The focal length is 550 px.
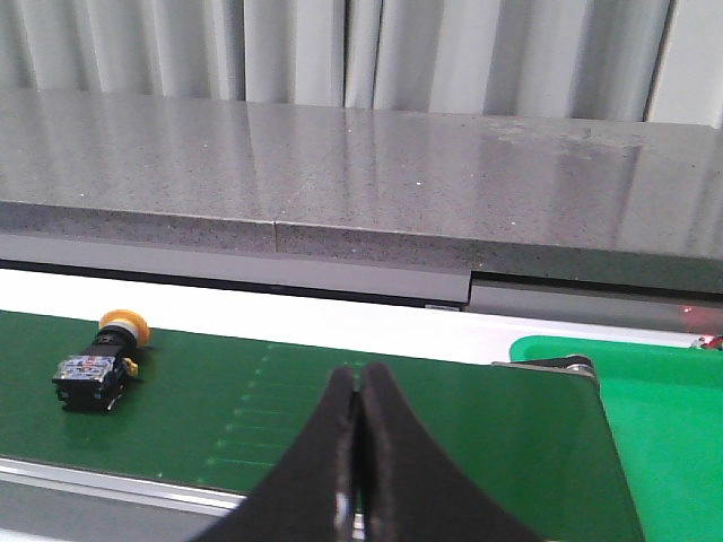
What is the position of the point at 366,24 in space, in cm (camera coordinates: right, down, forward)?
(1.6, -44.2, 105.9)

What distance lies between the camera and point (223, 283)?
0.671 metres

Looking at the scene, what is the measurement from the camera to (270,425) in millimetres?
369

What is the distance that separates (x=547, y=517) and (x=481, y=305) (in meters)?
0.334

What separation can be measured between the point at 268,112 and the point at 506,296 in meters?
0.662

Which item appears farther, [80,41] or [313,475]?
[80,41]

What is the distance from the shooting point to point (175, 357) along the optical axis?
43.4cm

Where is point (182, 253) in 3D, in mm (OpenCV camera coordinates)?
(-206, -5, 654)

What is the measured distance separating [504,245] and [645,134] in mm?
589

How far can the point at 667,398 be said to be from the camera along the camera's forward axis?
0.500m

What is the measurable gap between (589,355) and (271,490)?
508 mm

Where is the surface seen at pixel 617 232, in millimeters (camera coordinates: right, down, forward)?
(280, -28, 605)

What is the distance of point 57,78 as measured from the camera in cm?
122.1

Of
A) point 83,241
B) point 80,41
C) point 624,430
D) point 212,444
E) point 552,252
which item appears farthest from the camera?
point 80,41

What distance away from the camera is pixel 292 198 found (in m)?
0.678

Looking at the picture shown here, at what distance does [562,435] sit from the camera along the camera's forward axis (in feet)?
1.203

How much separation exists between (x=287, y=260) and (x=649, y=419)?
38.9 cm

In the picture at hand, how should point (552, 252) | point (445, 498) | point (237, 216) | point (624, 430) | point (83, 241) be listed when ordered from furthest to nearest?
point (83, 241) → point (237, 216) → point (552, 252) → point (624, 430) → point (445, 498)

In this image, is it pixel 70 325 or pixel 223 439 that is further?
pixel 70 325

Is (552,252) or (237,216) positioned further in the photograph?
(237,216)

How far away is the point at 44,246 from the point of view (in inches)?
26.67

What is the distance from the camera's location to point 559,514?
31.3cm

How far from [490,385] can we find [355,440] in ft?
1.136
